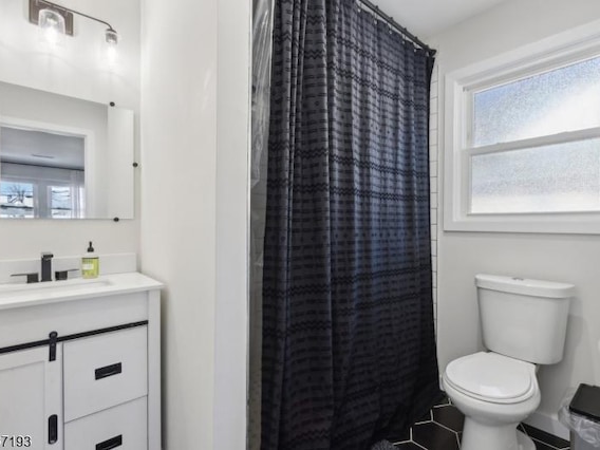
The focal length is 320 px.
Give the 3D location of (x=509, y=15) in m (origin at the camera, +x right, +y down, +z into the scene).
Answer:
(1.22, -1.22, 1.80)

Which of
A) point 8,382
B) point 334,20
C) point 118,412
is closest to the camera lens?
point 8,382

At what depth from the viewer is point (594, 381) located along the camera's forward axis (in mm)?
1525

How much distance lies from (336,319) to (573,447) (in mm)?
1129

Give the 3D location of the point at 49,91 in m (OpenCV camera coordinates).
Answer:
(-1.16, -0.62, 1.53)

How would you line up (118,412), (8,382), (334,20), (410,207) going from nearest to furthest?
(8,382) < (118,412) < (334,20) < (410,207)

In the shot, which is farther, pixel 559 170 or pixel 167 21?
pixel 559 170

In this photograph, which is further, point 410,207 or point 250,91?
point 410,207

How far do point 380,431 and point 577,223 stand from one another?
4.86 feet

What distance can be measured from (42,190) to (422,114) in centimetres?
216

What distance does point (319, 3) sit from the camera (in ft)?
4.72

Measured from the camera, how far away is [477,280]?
1788 mm

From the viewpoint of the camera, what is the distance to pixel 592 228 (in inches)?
59.7

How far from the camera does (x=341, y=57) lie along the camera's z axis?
1582mm

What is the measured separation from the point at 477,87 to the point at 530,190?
75 cm

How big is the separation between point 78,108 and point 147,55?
432 millimetres

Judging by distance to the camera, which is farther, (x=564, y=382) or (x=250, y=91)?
(x=564, y=382)

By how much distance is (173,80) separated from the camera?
4.48 feet

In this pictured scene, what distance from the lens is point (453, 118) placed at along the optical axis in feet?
6.74

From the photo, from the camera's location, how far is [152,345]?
4.43ft

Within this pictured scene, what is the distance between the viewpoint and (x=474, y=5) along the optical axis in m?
1.85

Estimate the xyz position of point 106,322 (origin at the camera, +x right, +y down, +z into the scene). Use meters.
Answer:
(-0.74, 0.37, 1.25)

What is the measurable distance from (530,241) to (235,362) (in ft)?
5.52
